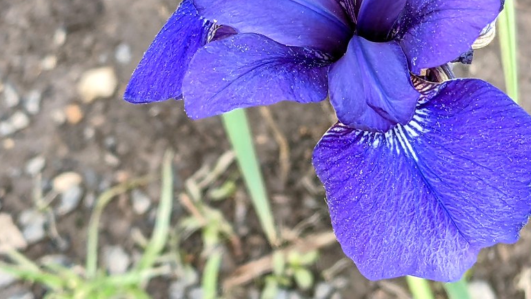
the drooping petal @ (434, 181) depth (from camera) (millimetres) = 187
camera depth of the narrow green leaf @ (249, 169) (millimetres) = 244
